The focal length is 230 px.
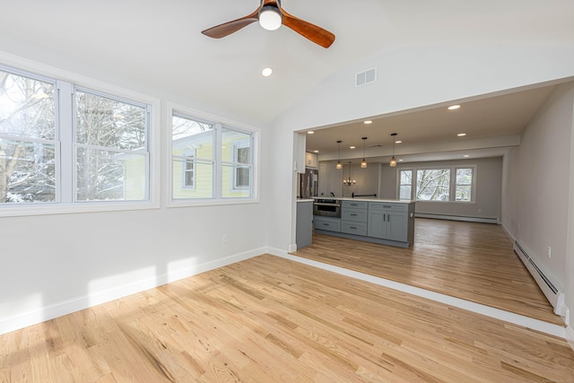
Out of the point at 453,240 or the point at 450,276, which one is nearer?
the point at 450,276

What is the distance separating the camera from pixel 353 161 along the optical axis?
30.1 ft

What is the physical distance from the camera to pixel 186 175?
329 centimetres

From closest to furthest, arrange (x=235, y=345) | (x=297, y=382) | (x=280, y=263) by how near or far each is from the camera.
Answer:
(x=297, y=382), (x=235, y=345), (x=280, y=263)

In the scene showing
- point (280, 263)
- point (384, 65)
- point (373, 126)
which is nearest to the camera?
point (384, 65)

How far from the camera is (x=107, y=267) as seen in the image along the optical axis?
8.11ft

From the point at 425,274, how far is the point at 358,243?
1.80m

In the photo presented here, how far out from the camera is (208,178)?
355 cm

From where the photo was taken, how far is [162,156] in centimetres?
290

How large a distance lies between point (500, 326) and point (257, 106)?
396 cm

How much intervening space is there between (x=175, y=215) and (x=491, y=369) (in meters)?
3.37

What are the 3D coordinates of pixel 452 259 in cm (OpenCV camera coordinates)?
(281, 116, 392)

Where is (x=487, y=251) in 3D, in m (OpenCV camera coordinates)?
(3.88, 1.16, 4.47)

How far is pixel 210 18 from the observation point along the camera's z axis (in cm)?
222

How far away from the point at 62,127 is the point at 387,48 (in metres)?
3.66

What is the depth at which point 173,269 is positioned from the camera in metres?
3.05

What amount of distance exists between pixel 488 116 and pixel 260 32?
4337mm

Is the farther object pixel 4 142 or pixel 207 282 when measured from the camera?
pixel 207 282

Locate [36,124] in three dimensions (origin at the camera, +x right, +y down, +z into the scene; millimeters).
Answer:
(-2322, -623, 2141)

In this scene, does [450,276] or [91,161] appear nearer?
[91,161]

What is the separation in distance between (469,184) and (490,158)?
3.59 ft

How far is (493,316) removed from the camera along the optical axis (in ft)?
7.55

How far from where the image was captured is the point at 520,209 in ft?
15.3
